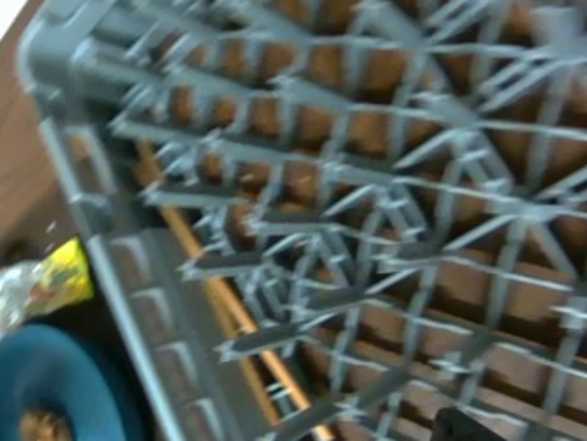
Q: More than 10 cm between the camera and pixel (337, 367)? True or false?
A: true
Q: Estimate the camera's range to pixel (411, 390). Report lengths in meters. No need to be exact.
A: ~0.35 m
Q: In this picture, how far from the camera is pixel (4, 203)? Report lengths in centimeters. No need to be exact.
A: ~56 cm
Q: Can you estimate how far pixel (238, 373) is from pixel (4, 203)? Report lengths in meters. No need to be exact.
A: ~0.34 m
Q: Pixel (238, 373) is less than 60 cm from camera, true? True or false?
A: true
